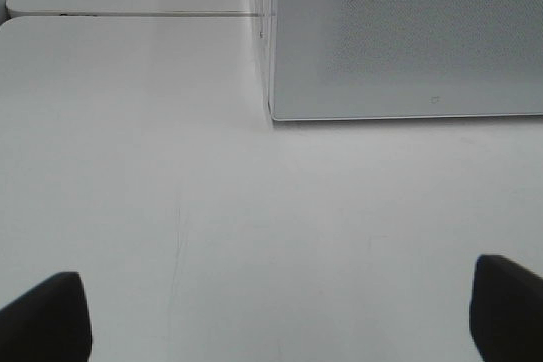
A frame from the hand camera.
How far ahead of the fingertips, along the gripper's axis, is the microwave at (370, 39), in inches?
14.8 inches ahead.
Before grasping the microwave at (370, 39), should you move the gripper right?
Yes.
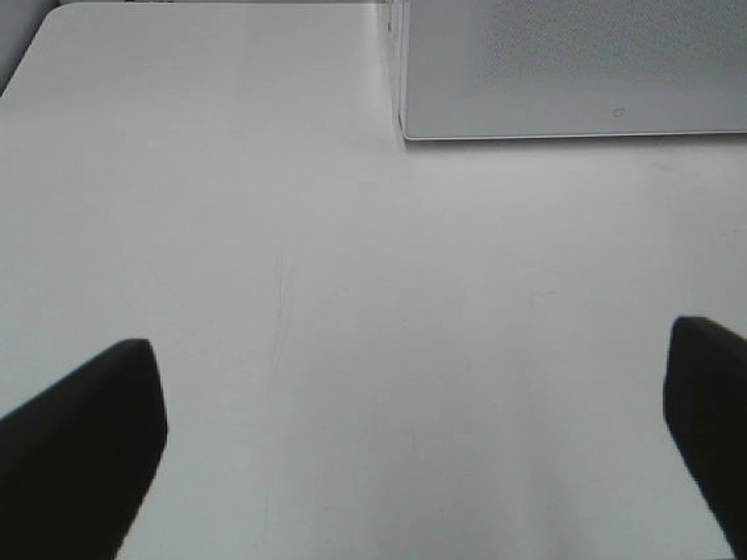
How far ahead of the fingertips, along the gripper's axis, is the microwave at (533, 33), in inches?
14.6 inches ahead.
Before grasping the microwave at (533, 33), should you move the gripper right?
Yes.
